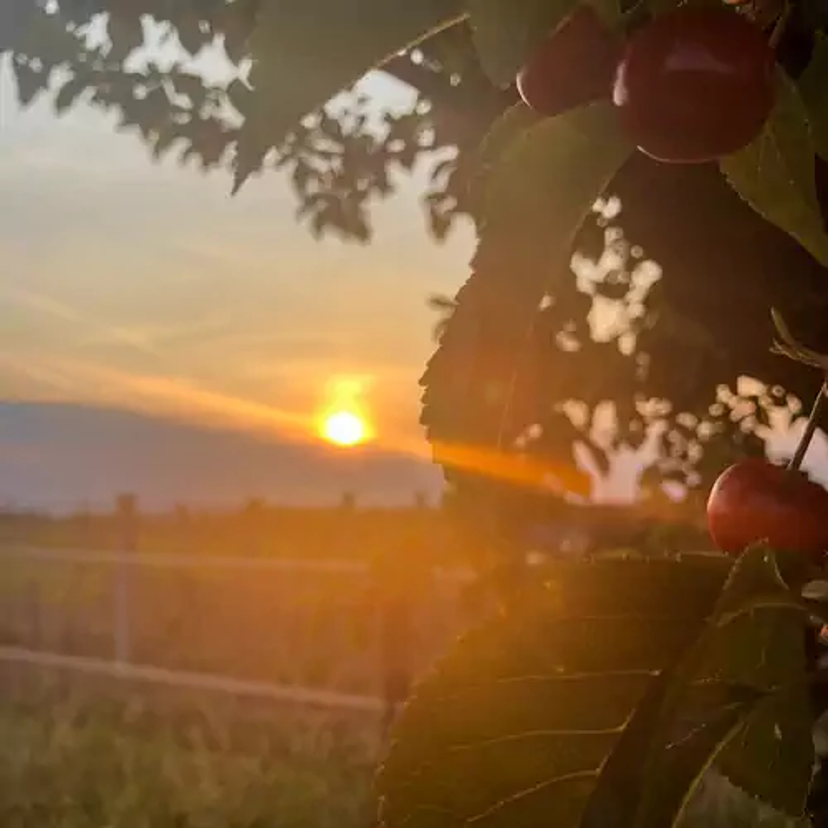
(1) Estimate depth: the red cherry seen at column 694, row 85. In cm, please. No need to be exact. Tell me briefly.
Solution: I'd say 29 centimeters.
(2) I'd like the distance from the camera to the leaf seen at column 514, row 279. In cm, please. No need to be exact. Tell me briefly.
Solution: Its depth is about 31 centimeters.
(3) How far is it from the red cherry seen at column 694, row 85 over to the leaf seen at column 514, row 279 (cm)? No need to be exact. Tell me briefly.
Solution: Estimated: 4 centimeters.
(4) What's the depth to point column 582, row 688 (cm)? No need to be exact. Tell me briefly.
Solution: 32 centimeters from the camera.
(5) depth of point column 671, row 43
In cm, please. No need to be exact. Tell me briefly.
Solution: Around 29 centimeters.
(6) Work out how far point column 621, row 63 is from the camera's viewpoint. In cm, please. No need to be exact. Tell me briefly.
Solution: I'd estimate 30 centimeters.
